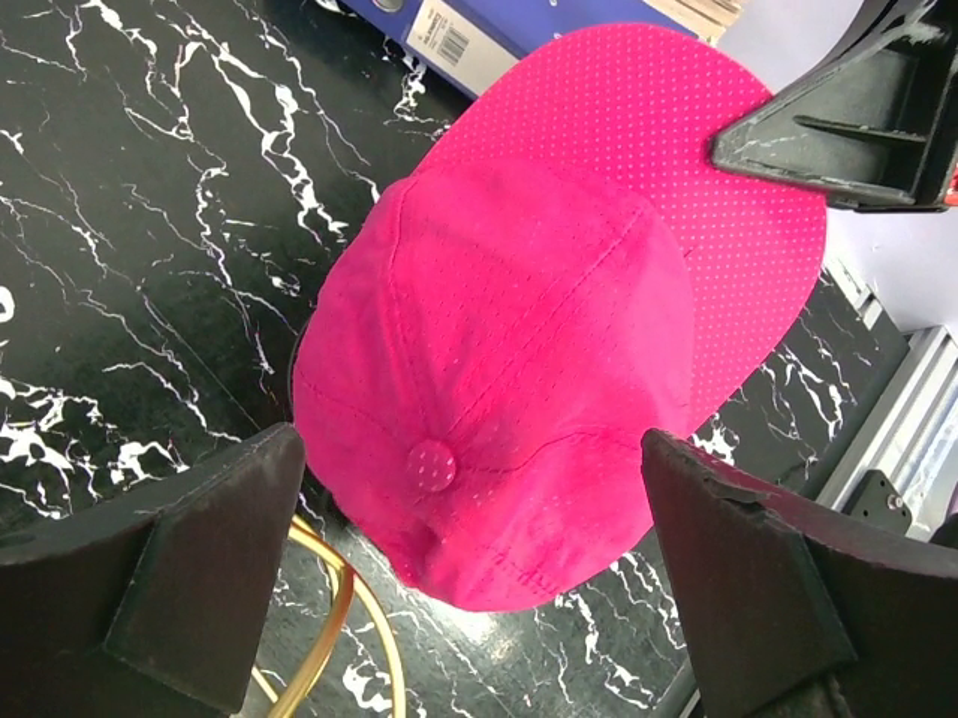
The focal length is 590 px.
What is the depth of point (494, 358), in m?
0.187
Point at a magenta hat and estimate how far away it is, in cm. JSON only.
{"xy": [566, 287], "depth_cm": 18.3}
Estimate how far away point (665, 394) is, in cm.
19.3
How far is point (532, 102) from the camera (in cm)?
25.6
